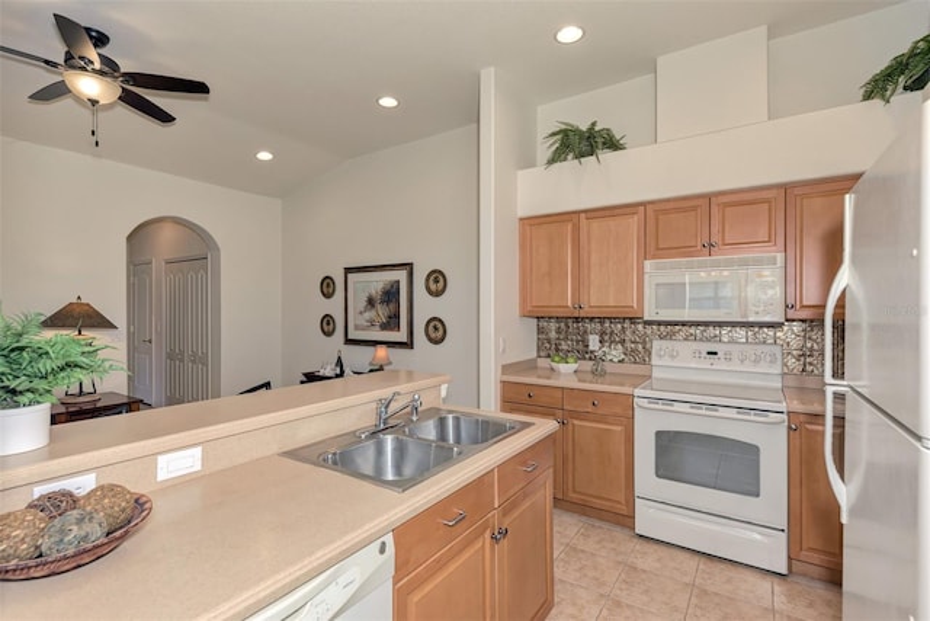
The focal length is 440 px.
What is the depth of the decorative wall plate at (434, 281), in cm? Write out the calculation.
Edges: (435, 268), (435, 297)
Actual span ≈ 28.3 cm
Apparent span = 297 − 268 = 29 px
Distance = focal length × actual span ÷ apparent span = 440 × 28.3 ÷ 29 = 429.4 cm
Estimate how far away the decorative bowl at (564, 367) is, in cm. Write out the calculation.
Edges: (550, 365), (578, 366)
Actual span ≈ 21.5 cm
Apparent span = √((578 − 550)² + (366 − 365)²) = 28 px
Distance = focal length × actual span ÷ apparent span = 440 × 21.5 ÷ 28 = 337.9 cm
